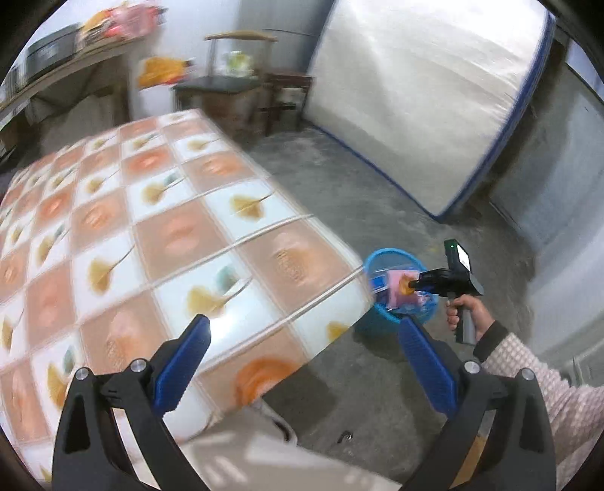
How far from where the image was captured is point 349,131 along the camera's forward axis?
4.551 feet

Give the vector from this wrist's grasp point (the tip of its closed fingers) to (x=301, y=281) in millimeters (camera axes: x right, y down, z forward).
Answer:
(-1, -7, 104)

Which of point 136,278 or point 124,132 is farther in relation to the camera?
point 124,132

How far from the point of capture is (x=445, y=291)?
0.37m

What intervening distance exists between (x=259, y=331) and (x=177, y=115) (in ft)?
1.79

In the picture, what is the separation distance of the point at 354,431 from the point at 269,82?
5.305 ft

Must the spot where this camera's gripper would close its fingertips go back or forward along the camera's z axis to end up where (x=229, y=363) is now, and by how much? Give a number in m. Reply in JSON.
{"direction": "forward", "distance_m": 0.042}

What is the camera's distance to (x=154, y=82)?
1.07 m

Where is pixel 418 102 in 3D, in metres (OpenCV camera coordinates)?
(0.641, -0.842, 0.968)

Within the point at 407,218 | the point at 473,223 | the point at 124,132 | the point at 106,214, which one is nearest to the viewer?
the point at 106,214

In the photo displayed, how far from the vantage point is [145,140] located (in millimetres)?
344

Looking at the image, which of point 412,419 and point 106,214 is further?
point 412,419

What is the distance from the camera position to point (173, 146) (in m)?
0.34

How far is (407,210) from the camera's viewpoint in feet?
3.88

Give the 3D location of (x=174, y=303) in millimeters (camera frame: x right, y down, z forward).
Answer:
(-118, 45, 188)

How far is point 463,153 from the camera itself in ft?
3.02

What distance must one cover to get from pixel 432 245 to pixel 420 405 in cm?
77.3

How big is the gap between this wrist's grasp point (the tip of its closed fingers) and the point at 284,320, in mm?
82

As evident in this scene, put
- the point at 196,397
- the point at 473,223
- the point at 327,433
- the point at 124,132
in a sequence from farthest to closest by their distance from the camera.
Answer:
the point at 473,223 → the point at 327,433 → the point at 124,132 → the point at 196,397

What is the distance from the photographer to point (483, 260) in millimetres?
1132

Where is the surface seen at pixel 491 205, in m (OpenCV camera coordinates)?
(1.934, -0.502, 1.763)

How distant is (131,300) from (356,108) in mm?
1560

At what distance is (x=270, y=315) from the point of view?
20.6 centimetres

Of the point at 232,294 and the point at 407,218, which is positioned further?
the point at 407,218

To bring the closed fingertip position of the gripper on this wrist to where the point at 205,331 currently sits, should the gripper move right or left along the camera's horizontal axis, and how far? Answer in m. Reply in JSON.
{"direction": "left", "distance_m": 0.047}

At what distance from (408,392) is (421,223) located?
0.88 meters

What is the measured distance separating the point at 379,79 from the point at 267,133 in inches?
31.45
